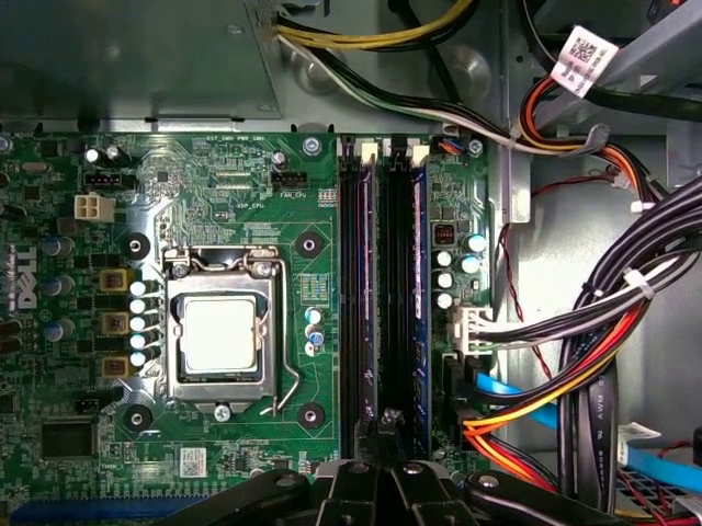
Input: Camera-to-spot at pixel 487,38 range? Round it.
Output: 21 cm
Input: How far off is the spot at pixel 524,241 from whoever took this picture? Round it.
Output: 21 cm
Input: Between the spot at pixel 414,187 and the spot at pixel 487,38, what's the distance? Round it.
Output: 9 cm
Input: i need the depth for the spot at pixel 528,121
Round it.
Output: 17 cm
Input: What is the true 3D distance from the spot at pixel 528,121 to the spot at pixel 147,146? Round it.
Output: 16 cm
